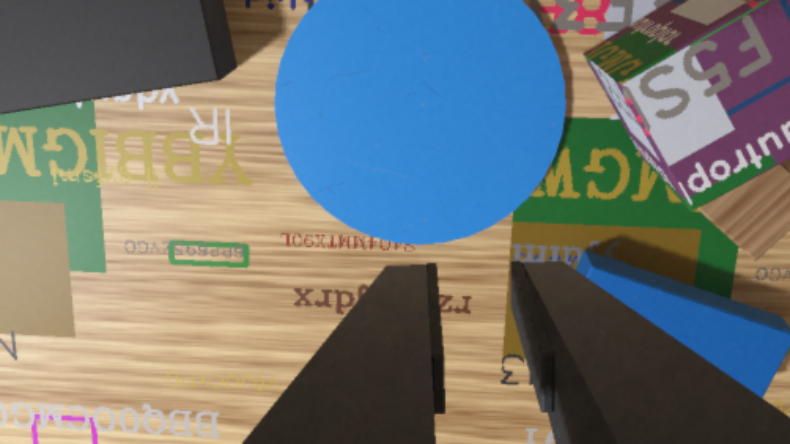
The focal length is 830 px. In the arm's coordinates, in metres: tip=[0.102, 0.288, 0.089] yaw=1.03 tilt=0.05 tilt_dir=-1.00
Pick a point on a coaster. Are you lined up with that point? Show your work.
Coaster: pixel (419, 101)
Spot straight below the gripper: (454, 120)
Offset right in the image ≈ -0.012 m
Offset up in the image ≈ 0.007 m
Image right, in the arm's axes = (cos(yaw), sin(yaw)) = (cos(1.03), sin(1.03)) = (0.515, 0.857)
Image up, in the arm's axes = (-sin(yaw), cos(yaw)) = (-0.857, 0.515)
Move = offset right * image right + offset up * image up = -0.012 * (0.515, 0.857) + 0.007 * (-0.857, 0.515) = (-0.012, -0.007) m
Goal = tip + move = (0.102, 0.288) + (-0.012, -0.007) = (0.090, 0.281) m
Length of the move = sqrt((-0.012)^2 + (-0.007)^2) = 0.014 m
Lined up (within 0.02 m)? 0.014 < 0.02, so yes
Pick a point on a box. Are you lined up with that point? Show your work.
Box: pixel (753, 66)
Spot straight below the gripper: (454, 120)
Offset right in the image ≈ 0.081 m
Offset up in the image ≈ 0.026 m
Image right, in the arm's axes = (cos(yaw), sin(yaw)) = (cos(1.03), sin(1.03)) = (0.515, 0.857)
Image up, in the arm's axes = (-sin(yaw), cos(yaw)) = (-0.857, 0.515)
Move = offset right * image right + offset up * image up = 0.081 * (0.515, 0.857) + 0.026 * (-0.857, 0.515) = (0.019, 0.083) m
Goal = tip + move = (0.102, 0.288) + (0.019, 0.083) = (0.121, 0.371) m
Length of the move = sqrt(0.019^2 + 0.083^2) = 0.085 m
Lined up (within 0.02 m)? 0.085 >= 0.02, so no
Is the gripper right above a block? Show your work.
Block: pixel (762, 210)
Spot straight below the gripper: (454, 120)
Offset right in the image ≈ 0.100 m
Offset up in the image ≈ -0.026 m
Image right, in the arm's axes = (cos(yaw), sin(yaw)) = (cos(1.03), sin(1.03)) = (0.515, 0.857)
Image up, in the arm's axes = (-sin(yaw), cos(yaw)) = (-0.857, 0.515)
Move = offset right * image right + offset up * image up = 0.100 * (0.515, 0.857) + (-0.026) * (-0.857, 0.515) = (0.074, 0.072) m
Goal = tip + move = (0.102, 0.288) + (0.074, 0.072) = (0.176, 0.360) m
Length of the move = sqrt(0.074^2 + 0.072^2) = 0.103 m
Lined up (within 0.02 m)? 0.103 >= 0.02, so no
